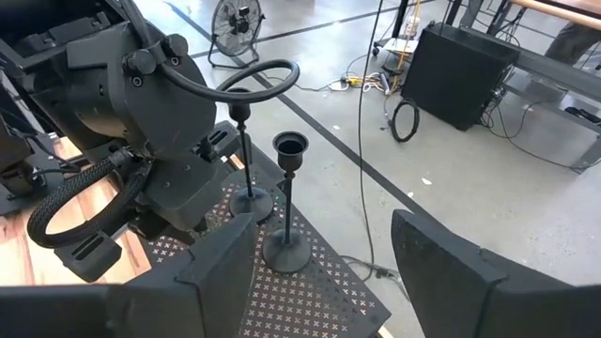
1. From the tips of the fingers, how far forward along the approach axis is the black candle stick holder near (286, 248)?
around 0.26 m
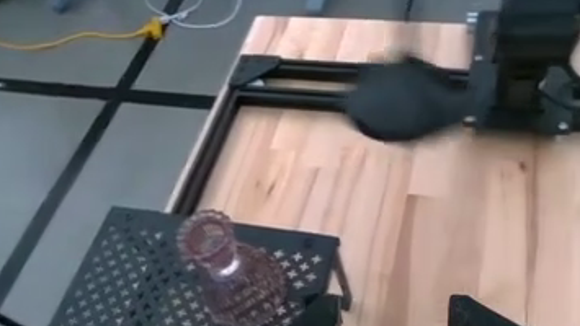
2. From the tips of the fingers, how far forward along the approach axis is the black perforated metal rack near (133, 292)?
around 0.30 m
